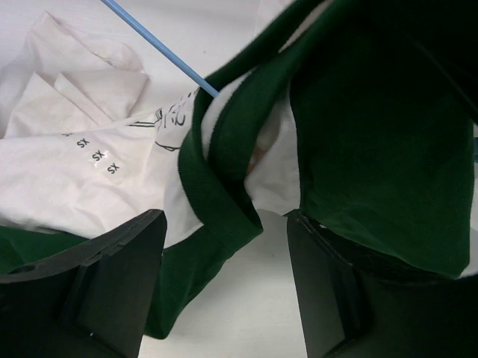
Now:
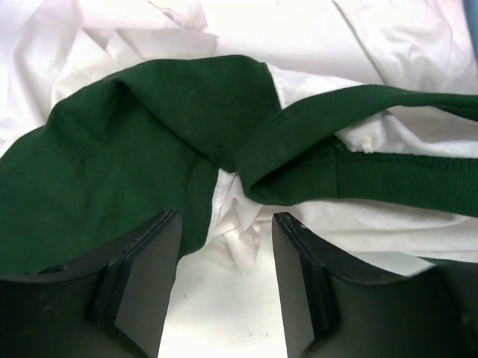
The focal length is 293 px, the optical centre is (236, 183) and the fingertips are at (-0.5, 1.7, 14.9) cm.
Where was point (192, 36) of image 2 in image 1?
[124, 74]
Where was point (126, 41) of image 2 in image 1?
[70, 80]
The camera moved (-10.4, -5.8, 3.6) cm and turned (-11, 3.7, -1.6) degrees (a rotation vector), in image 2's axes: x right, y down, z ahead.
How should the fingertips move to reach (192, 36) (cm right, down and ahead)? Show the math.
Same point in image 1: (124, 74)
Lens distortion: small
With the camera's turn undone = (124, 74) rotated by (11, -3.7, 1.6) degrees = (93, -4)
Disparity in x = 93 - 192 = -99 px
Pixels from centre = 93 - 236 = -143 px
Depth = (focal length * move right - pixels from centre * move ahead) / disparity = (293 * (-10.4) - (-143) * 3.6) / (-99) = (-3047.2 - (-514.8)) / (-99) = -2532.4 / (-99) = 25.6 cm
Right of the camera ≈ -3.9 cm
Down from the camera ≈ -13.0 cm
Offset = (right, down, depth) - fingertips = (-3.9, -13.0, 25.6) - (-0.5, 1.7, 14.9) = (-3.4, -14.7, 10.7) cm
Would closing now pinch that exact spot? no
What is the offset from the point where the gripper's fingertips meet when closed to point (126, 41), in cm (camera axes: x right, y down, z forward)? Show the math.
Same point in image 1: (70, 80)
Lens distortion: small
With the camera's turn undone = (70, 80) rotated by (11, -3.7, 1.6) degrees = (30, -1)
Disparity in x = 30 - 126 = -96 px
Pixels from centre = 30 - 236 = -206 px
Depth = (focal length * move right - pixels from centre * move ahead) / disparity = (293 * (-10.4) - (-206) * 3.6) / (-96) = (-3047.2 - (-741.6)) / (-96) = -2305.6 / (-96) = 24.0 cm
Right of the camera = (x - centre x) * depth / focal length = (126 - 236) * 24.0 / 293 = -9.0 cm
Down from the camera = (y - centre y) * depth / focal length = (41 - 183) * 24.0 / 293 = -11.6 cm
Offset = (right, down, depth) - fingertips = (-9.0, -11.6, 24.0) - (-0.5, 1.7, 14.9) = (-8.5, -13.3, 9.1) cm
Would closing now pinch that exact spot? no
